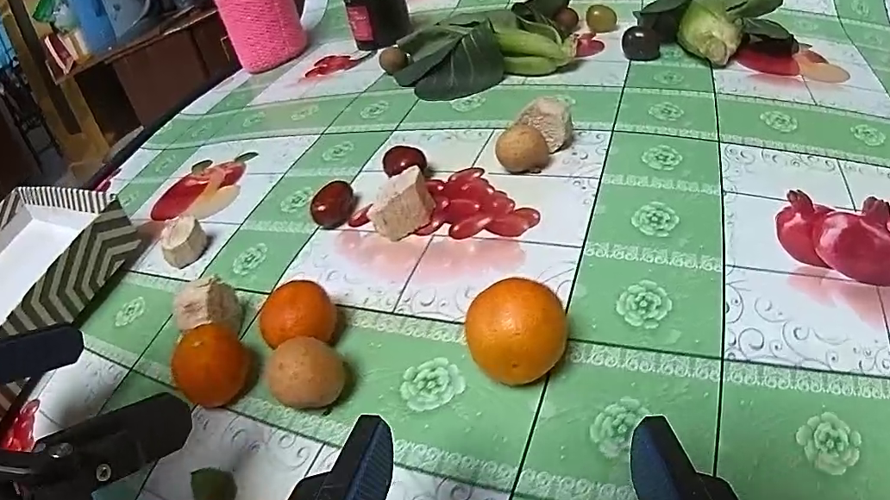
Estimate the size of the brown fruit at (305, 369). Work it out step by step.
Physical size: about 2.5 cm
Edges: (305, 336), (305, 409)
Size in pixels = 409 - 336 = 73 px
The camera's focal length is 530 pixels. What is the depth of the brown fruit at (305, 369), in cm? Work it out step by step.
Distance from the camera = focal length * physical size / size in pixels = 530 * 2.5 / 73 = 18.2 cm
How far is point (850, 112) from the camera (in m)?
0.27
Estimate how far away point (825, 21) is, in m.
0.38
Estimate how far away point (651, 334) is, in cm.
18.3
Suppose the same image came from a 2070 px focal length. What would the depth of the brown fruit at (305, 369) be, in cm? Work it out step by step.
Distance from the camera = focal length * physical size / size in pixels = 2070 * 2.5 / 73 = 70.9 cm
